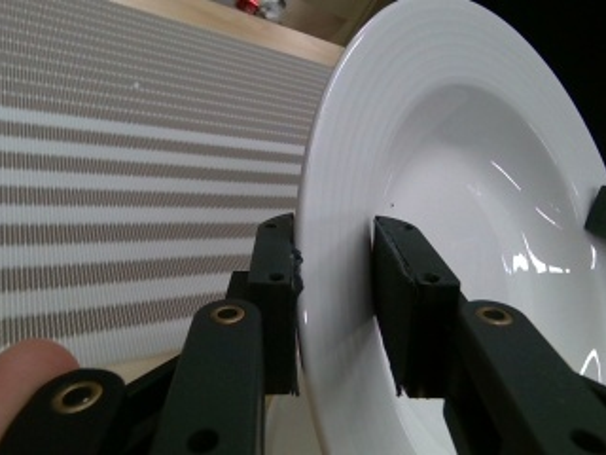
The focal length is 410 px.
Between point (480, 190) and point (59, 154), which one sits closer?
point (480, 190)

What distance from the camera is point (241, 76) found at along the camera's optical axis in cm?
36.4

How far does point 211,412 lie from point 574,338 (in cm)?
19.8

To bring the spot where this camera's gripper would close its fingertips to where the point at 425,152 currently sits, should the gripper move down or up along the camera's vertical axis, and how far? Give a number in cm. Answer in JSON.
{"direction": "up", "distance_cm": 3.7}

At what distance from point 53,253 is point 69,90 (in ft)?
0.393

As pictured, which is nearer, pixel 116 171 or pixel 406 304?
pixel 406 304

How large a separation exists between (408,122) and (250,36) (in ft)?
1.126

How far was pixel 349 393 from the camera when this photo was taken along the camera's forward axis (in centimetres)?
8.7

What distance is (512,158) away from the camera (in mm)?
189

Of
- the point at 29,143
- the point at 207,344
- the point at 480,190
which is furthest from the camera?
the point at 29,143

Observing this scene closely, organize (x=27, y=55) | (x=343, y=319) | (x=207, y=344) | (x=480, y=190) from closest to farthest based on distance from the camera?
(x=207, y=344)
(x=343, y=319)
(x=480, y=190)
(x=27, y=55)

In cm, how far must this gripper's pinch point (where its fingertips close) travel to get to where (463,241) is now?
8.7

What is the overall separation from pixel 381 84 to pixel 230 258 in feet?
0.469

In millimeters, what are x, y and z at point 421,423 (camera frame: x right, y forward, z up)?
(31, 106, -51)

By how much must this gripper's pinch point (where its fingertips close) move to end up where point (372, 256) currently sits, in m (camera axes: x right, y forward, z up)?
(0.008, -0.013, 0.000)

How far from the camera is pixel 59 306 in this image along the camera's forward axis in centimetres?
17.0

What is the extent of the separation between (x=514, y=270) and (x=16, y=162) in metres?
0.245

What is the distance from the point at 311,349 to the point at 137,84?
263mm

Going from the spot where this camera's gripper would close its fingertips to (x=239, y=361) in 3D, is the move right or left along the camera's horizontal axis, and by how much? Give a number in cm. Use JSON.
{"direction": "left", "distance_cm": 1.8}

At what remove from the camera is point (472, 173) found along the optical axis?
7.23 inches

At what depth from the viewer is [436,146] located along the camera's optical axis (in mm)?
168

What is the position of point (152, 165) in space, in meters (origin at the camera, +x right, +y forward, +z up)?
(-0.090, 0.245, 0.037)

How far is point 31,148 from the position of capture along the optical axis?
8.24 inches

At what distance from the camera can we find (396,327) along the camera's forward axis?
3.23 inches

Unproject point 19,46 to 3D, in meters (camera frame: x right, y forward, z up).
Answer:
(-0.175, 0.250, 0.112)

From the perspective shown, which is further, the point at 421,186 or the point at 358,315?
the point at 421,186

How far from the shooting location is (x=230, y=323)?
0.221 ft
